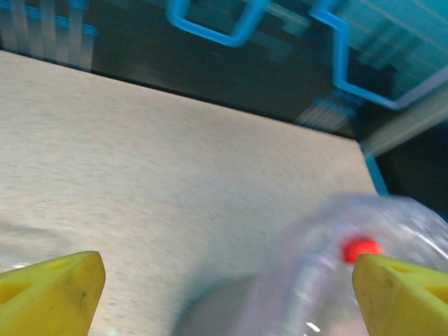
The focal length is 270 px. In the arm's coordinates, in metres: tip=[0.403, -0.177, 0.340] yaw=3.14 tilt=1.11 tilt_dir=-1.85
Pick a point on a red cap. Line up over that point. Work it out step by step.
Red cap: at (360, 245)
Spot straight below the gripper: (104, 316)
Gap right in the image ≈ 0.157 m
Gap up in the image ≈ 0.045 m
Image right, in the arm's axes = (cos(yaw), sin(yaw)) = (cos(3.14), sin(3.14)) = (-1.000, 0.002)
Image up, in the arm's axes = (-sin(yaw), cos(yaw)) = (-0.002, -1.000)
Move = gap right * image right + gap up * image up = 0.157 * (-1.000, 0.002) + 0.045 * (-0.002, -1.000) = (-0.157, -0.045) m
Goal = tip + move = (0.403, -0.177) + (-0.157, -0.045) = (0.246, -0.222) m
Distance to move = sqrt((-0.157)^2 + (-0.045)^2) = 0.163 m
Lined up before moving (within 0.02 m)? 0.163 >= 0.02, so no
